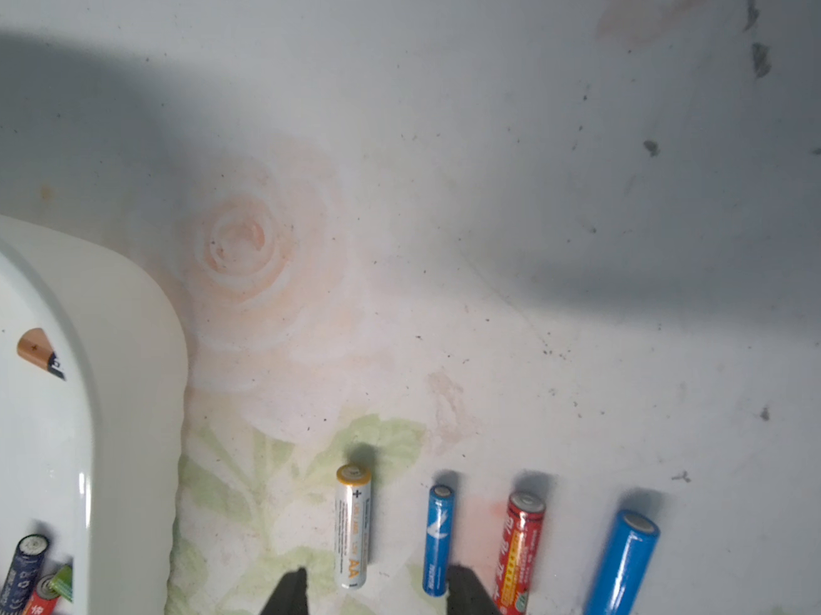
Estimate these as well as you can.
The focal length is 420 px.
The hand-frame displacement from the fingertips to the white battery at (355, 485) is 0.005 m left, 0.034 m down and 0.064 m forward.
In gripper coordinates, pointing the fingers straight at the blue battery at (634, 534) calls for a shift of 0.095 m right and 0.036 m down.
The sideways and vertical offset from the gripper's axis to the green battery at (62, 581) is 0.156 m left and 0.111 m down.
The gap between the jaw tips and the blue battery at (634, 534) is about 0.111 m.
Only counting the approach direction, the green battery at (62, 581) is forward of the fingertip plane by 0.078 m.
